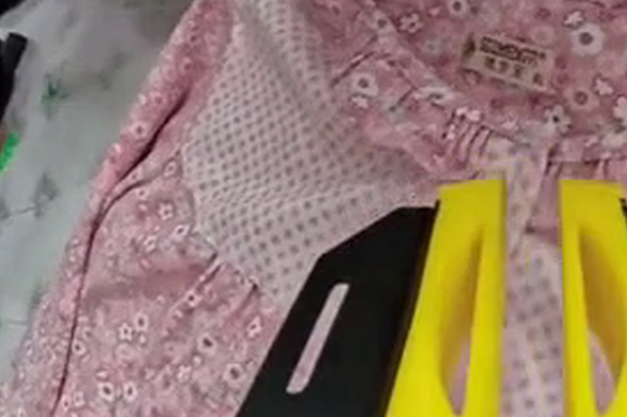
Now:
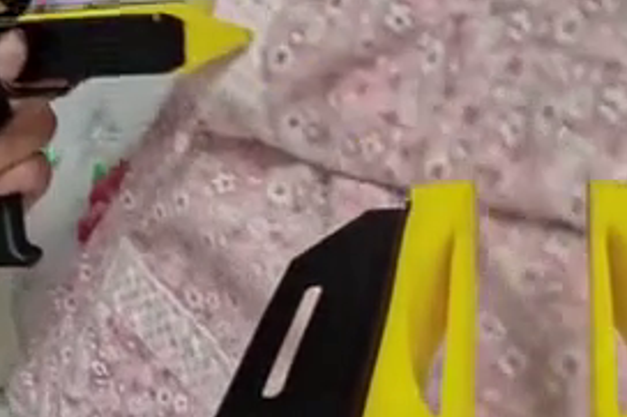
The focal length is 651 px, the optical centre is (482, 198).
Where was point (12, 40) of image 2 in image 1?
moved
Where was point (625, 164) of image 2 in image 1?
out of view
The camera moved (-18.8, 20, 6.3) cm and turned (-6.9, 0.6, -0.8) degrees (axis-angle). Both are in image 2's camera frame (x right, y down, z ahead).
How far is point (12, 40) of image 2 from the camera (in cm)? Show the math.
Same point in image 1: it moved, so can't triangulate
Depth ≈ 20.8 cm
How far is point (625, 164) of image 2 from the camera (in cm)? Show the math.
Same point in image 1: out of view, so can't triangulate
Depth ≈ 21.3 cm
